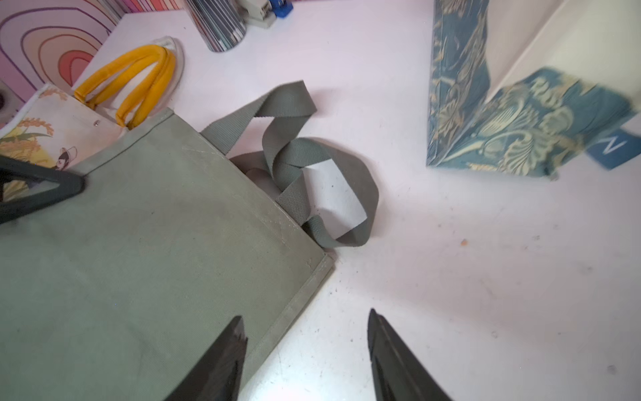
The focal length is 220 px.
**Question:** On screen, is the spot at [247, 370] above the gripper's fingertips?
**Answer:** No.

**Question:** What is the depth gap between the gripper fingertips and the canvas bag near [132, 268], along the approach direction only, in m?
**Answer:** Looks like 0.092 metres.

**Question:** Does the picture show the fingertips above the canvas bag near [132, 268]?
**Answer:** No.

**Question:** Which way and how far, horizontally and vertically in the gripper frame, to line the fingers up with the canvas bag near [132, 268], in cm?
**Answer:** Go 16.2 centimetres to the left and 5.4 centimetres down.

